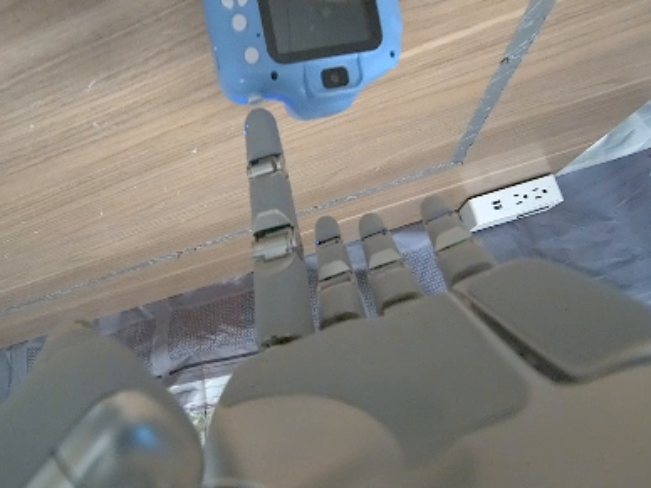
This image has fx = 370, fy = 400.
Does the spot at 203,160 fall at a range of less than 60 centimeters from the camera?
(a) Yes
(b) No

a

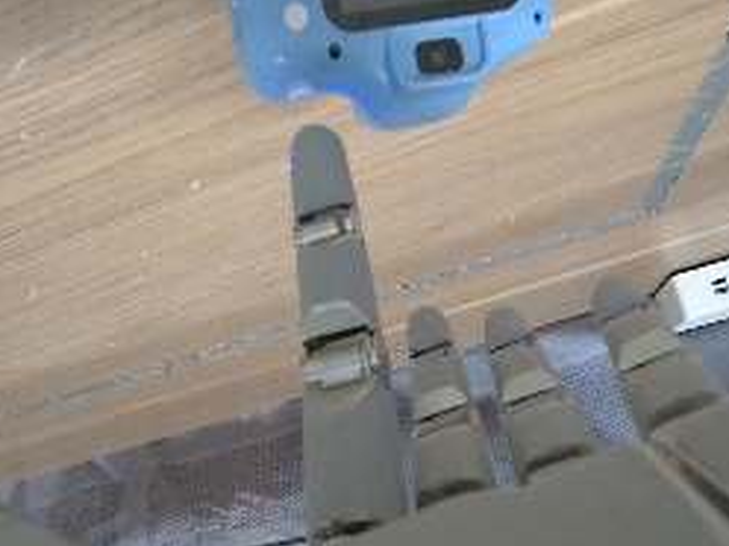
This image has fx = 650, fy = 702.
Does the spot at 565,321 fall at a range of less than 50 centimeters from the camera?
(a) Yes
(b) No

b

